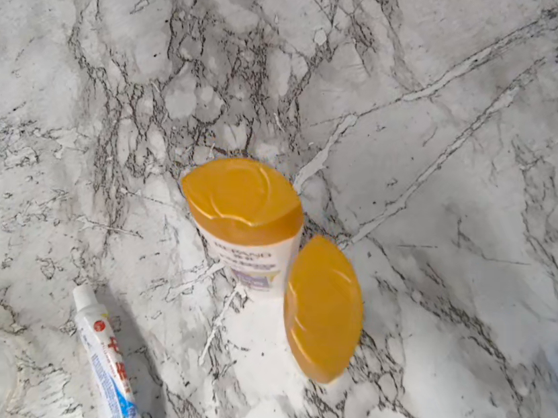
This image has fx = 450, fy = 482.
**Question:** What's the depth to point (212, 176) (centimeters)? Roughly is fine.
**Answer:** 15 centimeters

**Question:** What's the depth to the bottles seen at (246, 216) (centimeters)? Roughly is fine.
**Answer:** 14 centimeters

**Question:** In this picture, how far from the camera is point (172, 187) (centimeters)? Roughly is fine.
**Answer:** 28 centimeters

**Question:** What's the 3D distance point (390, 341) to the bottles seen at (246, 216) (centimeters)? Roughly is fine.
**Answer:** 14 centimeters

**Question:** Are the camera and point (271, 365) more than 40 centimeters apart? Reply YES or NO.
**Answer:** NO

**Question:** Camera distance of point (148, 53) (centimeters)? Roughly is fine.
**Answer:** 32 centimeters

